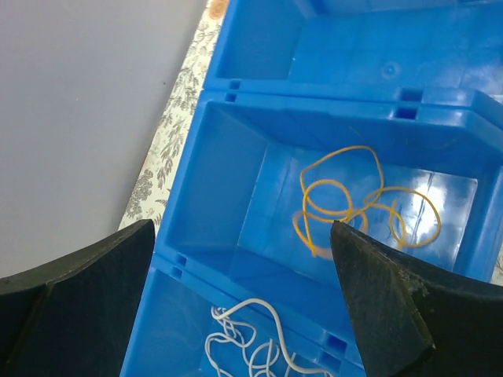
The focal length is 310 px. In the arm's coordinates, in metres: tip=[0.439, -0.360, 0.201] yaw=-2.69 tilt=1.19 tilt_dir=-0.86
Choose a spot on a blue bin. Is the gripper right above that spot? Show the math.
Blue bin: at (229, 181)
Going straight down, the gripper lands at: (342, 247)
Offset right in the image ≈ -0.098 m
Offset up in the image ≈ 0.066 m
Image right, in the arm's axes = (cos(yaw), sin(yaw)) = (cos(-2.69), sin(-2.69)) = (-0.900, -0.436)
Image up, in the arm's axes = (-sin(yaw), cos(yaw)) = (0.436, -0.900)
Move = offset right × image right + offset up × image up = -0.098 × (-0.900, -0.436) + 0.066 × (0.436, -0.900) = (0.117, -0.017) m
Goal = tip + move = (0.439, -0.360) + (0.117, -0.017) = (0.556, -0.377) m
Length of the move = √(0.117² + (-0.017)²) = 0.118 m
Lined up (within 0.02 m)? 0.118 ≥ 0.02, so no
